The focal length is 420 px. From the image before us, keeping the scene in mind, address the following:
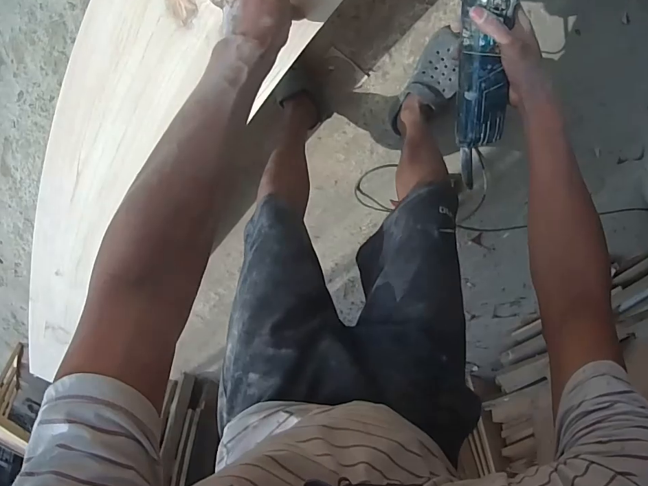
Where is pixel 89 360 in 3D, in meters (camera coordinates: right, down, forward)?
(-0.145, 0.075, 0.224)

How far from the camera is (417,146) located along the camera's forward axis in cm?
79.0

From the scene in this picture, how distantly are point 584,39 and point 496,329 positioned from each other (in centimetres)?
132.1

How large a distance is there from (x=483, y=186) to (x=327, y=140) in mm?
490

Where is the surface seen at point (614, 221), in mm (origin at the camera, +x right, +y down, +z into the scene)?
(1039, -50, 1252)

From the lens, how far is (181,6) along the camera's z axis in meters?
0.456

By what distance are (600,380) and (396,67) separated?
0.855 meters

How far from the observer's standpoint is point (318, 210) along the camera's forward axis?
1.292m

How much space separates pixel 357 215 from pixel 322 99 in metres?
0.418

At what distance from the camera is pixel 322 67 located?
3.228 feet

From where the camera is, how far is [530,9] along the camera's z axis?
0.765m

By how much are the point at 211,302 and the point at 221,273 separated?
0.594ft

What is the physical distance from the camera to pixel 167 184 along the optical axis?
294 millimetres

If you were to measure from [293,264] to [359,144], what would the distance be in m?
0.527

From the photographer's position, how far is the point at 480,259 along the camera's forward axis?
146.6cm

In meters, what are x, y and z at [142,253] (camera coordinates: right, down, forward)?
(-0.125, 0.010, 0.273)

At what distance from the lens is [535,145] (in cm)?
41.6

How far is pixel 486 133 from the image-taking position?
1.499 feet
